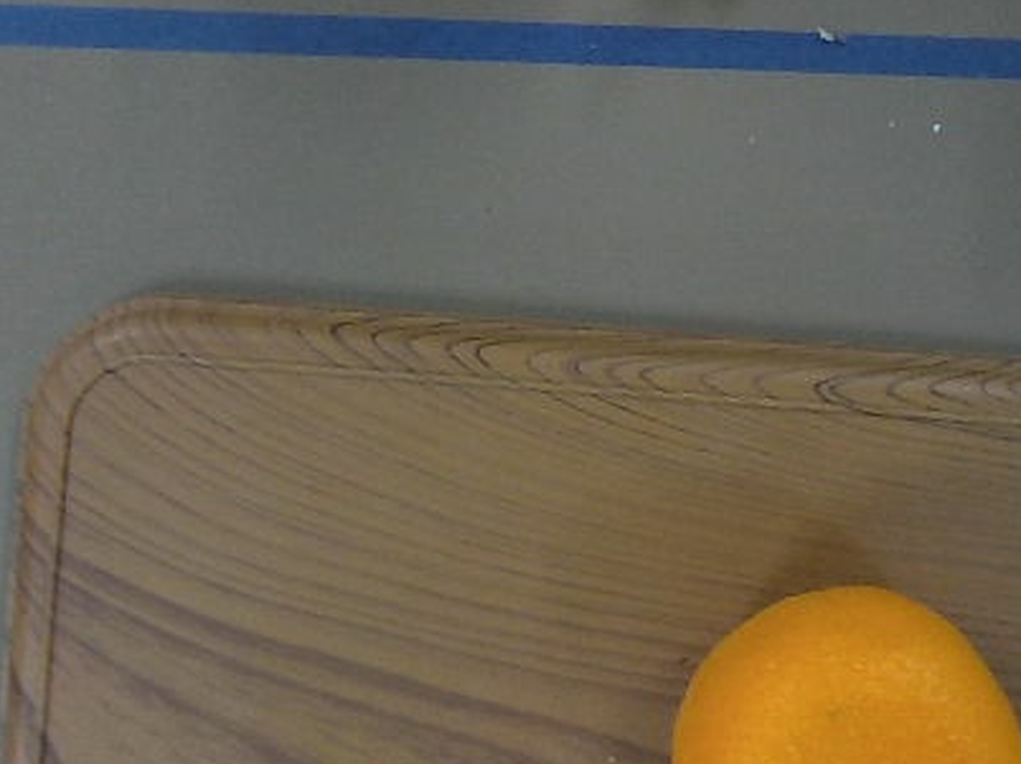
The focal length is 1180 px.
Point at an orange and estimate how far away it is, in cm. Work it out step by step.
Location: (857, 724)
Edges: (679, 710), (1014, 710)
Size in pixels = 1014 - 679 = 335 px
Real size ≈ 7.0 cm
Distance from the camera = focal length × real size / size in pixels = 1180 × 7.0 / 335 = 24.7 cm
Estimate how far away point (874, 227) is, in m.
0.29
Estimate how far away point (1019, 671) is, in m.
0.28
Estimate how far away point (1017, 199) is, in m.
0.30
